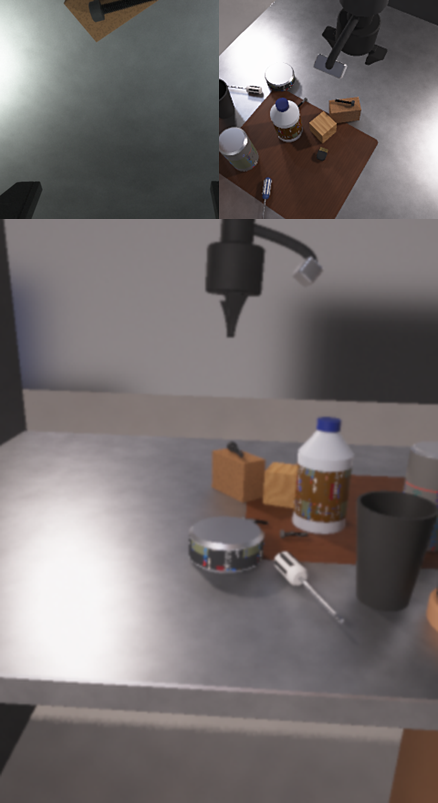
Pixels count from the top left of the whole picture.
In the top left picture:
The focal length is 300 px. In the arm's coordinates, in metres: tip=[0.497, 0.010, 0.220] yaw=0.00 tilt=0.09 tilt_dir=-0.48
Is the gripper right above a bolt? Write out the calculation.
Bolt: at (111, 7)
Spot straight below the gripper: (124, 19)
Error right in the picture ~ -0.009 m
Error up in the picture ~ 0.013 m
Picture right, in the arm's axes = (cos(yaw), sin(yaw)) = (cos(0.00), sin(0.00)) = (1.000, 0.000)
Picture up, in the arm's axes = (-sin(yaw), cos(yaw)) = (0.000, 1.000)
Move = error right * picture right + error up * picture up = -0.009 * (1.000, 0.000) + 0.013 * (0.000, 1.000) = (-0.009, 0.013) m
Target = tip + move = (0.497, 0.010) + (-0.009, 0.013) = (0.488, 0.023) m
Distance to move = sqrt((-0.009)**2 + 0.013**2) = 0.016 m
Lined up (within 0.02 m)? 0.016 < 0.02, so yes
